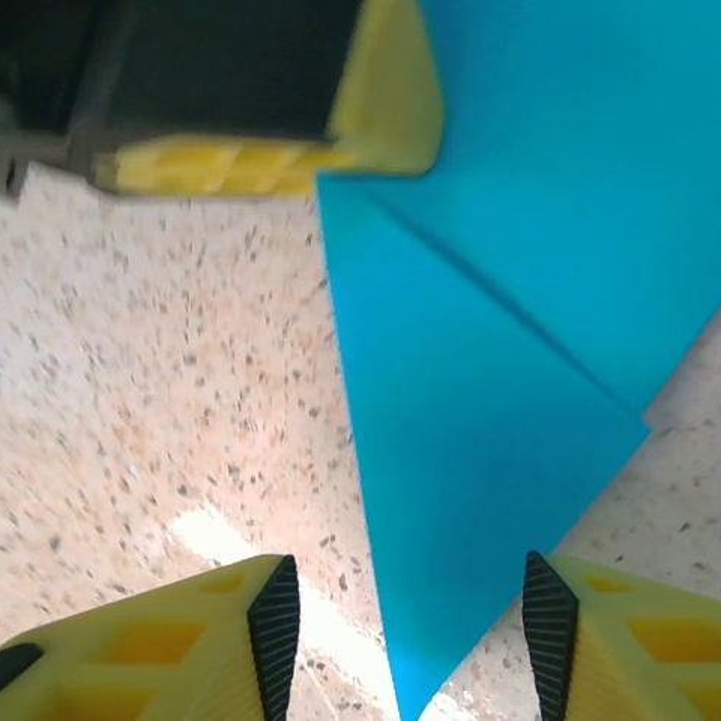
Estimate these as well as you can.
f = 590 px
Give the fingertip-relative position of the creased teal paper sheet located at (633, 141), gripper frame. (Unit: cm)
right 5, then up 6, then forward 8

